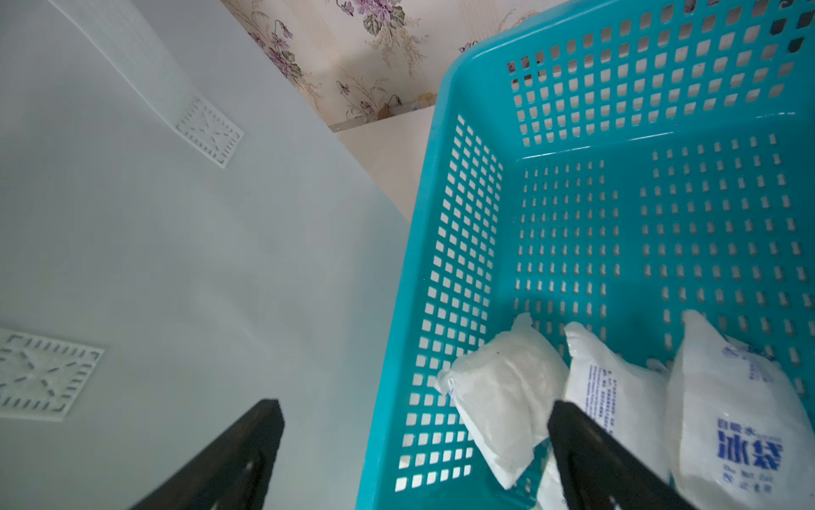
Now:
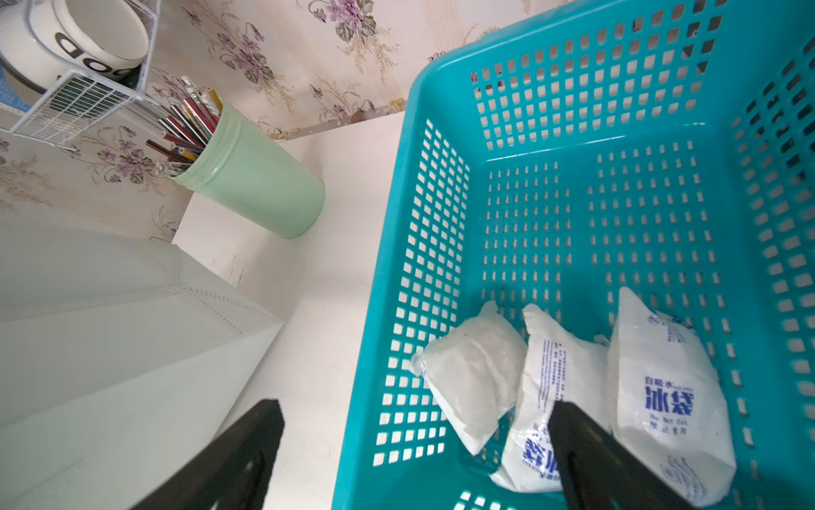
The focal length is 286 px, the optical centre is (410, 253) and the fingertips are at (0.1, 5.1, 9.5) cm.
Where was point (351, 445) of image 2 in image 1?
[372, 468]
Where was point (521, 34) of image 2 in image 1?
[567, 17]
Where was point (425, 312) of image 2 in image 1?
[453, 324]
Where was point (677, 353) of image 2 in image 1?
[762, 395]
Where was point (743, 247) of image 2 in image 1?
out of view
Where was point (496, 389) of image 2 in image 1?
[532, 415]
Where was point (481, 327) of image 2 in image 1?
[515, 345]
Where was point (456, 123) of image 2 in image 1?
[489, 118]
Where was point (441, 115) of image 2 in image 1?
[473, 110]
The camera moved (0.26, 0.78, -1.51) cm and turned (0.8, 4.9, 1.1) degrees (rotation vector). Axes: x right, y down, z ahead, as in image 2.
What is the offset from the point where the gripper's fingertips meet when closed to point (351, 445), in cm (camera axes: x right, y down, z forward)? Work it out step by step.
In image 1: (372, 468)
Lens distortion: small
Without the rotation = (372, 468) rotated by (-0.8, -4.9, -1.1) degrees = (351, 479)
Disparity in y = 479 - 445 = 34 px
Pixels from centre = 479 - 253 = 226 px
Depth = (focal length * move down - pixels from centre * move ahead) / disparity = (286 * 0.78 - 226 * (-1.51)) / 34 = (223.08 - (-341.26)) / 34 = 564.34 / 34 = 16.6 cm
Right of the camera: about -3.4 cm
Down from the camera: about 10.4 cm
From the fingertips = (right, down, depth) - fingertips = (-3.4, 10.4, 16.6) - (0.1, 5.1, 9.5) = (-3.5, 5.3, 7.1) cm
If I closed now, would that point be between the fingertips? no
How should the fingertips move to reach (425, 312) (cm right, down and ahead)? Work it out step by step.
In image 1: (453, 324)
Lens distortion: small
Without the rotation = (453, 324) rotated by (-0.8, -4.9, -1.1) degrees = (430, 327)
Disparity in y = 327 - 312 = 15 px
Pixels from centre = 327 - 253 = 74 px
Depth = (focal length * move down - pixels from centre * move ahead) / disparity = (286 * 0.78 - 74 * (-1.51)) / 15 = (223.08 - (-111.74)) / 15 = 334.82 / 15 = 22.3 cm
Right of the camera: about 1.2 cm
Down from the camera: about 4.3 cm
From the fingertips = (right, down, depth) - fingertips = (1.2, 4.3, 22.3) - (0.1, 5.1, 9.5) = (1.1, -0.8, 12.8) cm
If I closed now, would that point be between the fingertips? no
